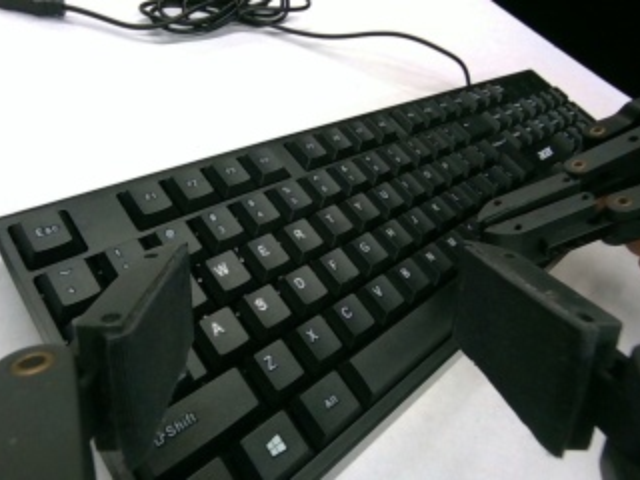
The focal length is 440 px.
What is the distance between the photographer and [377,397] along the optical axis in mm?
154

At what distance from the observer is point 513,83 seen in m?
0.37

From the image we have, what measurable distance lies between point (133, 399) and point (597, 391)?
72 mm

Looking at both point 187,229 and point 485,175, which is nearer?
point 187,229

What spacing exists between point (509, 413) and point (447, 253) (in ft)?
0.24

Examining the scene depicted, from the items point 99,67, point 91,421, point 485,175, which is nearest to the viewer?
point 91,421

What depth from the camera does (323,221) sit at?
0.19m

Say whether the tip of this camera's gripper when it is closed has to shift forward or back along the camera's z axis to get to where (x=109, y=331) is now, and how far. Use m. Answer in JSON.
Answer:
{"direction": "back", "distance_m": 0.048}

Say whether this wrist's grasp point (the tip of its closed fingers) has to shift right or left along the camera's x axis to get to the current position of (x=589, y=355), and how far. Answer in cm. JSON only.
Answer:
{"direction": "right", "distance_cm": 3.8}

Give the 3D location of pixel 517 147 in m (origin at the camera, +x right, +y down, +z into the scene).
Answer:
(0.130, -0.062, 0.297)

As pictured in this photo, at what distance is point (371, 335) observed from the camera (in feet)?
0.56

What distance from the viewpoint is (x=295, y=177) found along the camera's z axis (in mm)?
204

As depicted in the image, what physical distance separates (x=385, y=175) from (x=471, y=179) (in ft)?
0.19

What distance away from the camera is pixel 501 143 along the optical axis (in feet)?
0.96

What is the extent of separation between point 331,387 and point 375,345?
0.03 meters

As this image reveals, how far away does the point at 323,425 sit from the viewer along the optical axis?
13.8 centimetres

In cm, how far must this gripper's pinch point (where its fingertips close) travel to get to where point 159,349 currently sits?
4.8

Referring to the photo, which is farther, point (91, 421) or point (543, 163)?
point (543, 163)

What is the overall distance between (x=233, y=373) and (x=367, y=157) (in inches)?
5.32

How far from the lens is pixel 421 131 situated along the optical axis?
27.2 centimetres

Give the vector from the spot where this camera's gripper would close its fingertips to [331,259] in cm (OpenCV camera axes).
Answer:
(0.3, 0.0, 6.4)

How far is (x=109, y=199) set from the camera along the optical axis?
15.8 cm

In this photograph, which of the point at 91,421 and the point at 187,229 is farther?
the point at 187,229

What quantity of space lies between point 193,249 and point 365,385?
3.07 inches

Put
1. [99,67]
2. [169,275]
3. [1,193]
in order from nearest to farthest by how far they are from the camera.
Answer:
[169,275]
[1,193]
[99,67]

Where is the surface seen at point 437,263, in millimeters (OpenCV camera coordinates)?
(53, 10, 201)

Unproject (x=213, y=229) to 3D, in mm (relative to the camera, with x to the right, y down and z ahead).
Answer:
(-41, -4, 164)
